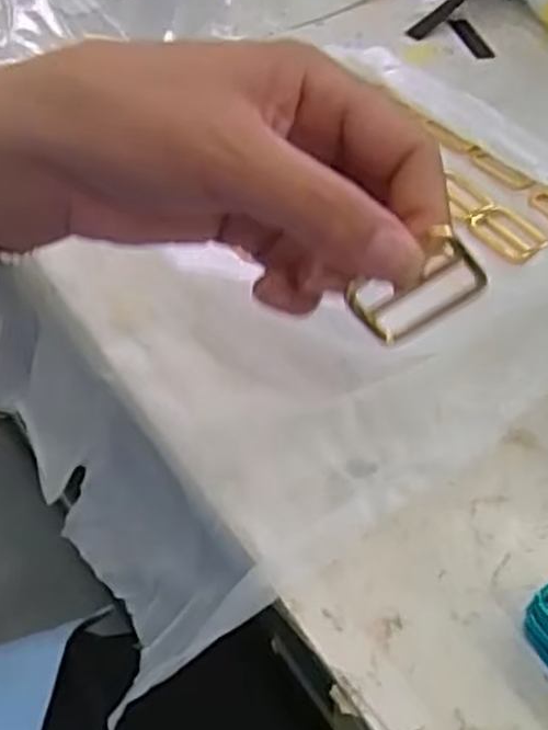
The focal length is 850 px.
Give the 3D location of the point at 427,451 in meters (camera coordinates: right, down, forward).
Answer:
(0.069, 0.039, 0.378)

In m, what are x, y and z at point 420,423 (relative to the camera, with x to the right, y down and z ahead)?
(0.068, 0.027, 0.391)

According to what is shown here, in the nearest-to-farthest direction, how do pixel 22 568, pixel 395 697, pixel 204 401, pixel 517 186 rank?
1. pixel 395 697
2. pixel 204 401
3. pixel 517 186
4. pixel 22 568

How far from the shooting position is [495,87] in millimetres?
619

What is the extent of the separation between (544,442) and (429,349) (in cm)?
7.3

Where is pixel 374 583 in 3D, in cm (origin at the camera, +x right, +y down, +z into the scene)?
(4.2, 9.1, 34.7)

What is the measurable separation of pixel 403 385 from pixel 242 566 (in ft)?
0.386

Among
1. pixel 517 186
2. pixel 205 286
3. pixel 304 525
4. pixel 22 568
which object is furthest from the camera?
pixel 22 568

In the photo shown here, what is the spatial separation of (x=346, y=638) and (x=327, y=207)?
17.5 centimetres

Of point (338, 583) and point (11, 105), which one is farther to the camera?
point (338, 583)

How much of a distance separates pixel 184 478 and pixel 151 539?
0.052 m

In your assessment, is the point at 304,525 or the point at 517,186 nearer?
the point at 304,525

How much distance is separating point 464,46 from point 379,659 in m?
0.497

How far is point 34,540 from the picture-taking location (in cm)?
132.2

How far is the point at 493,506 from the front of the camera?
0.378 metres

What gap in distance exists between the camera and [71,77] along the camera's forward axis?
26.8 cm

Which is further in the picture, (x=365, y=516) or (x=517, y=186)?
(x=517, y=186)

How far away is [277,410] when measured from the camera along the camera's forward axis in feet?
1.322

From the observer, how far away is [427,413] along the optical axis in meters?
0.395

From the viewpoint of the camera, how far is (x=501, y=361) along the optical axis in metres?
0.413

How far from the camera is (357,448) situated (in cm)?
38.5

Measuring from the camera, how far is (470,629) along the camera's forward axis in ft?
1.114

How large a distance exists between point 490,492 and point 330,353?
0.105m
